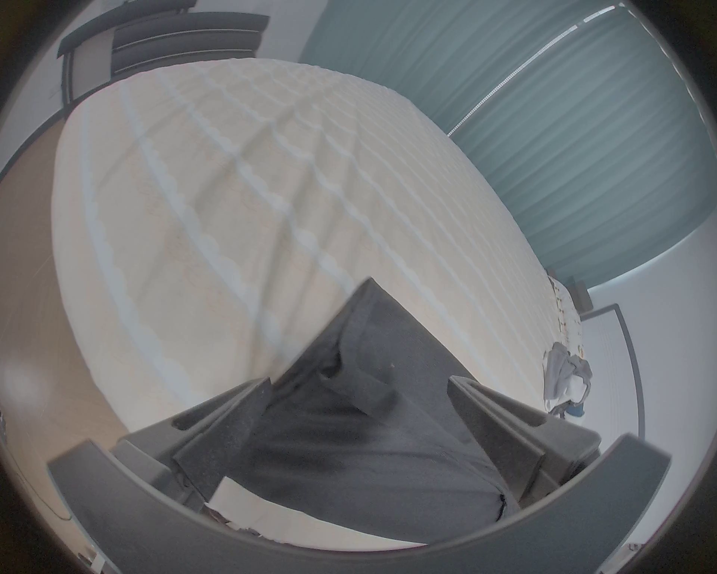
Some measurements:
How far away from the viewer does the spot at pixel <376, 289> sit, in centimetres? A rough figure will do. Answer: 19
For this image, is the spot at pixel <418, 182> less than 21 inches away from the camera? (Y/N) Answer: Y
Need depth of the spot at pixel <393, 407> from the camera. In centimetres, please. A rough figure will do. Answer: 14
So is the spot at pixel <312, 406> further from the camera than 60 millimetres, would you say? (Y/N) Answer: Y
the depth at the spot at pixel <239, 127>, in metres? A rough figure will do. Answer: 0.17
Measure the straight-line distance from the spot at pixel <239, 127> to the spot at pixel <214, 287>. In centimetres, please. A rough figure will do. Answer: 21
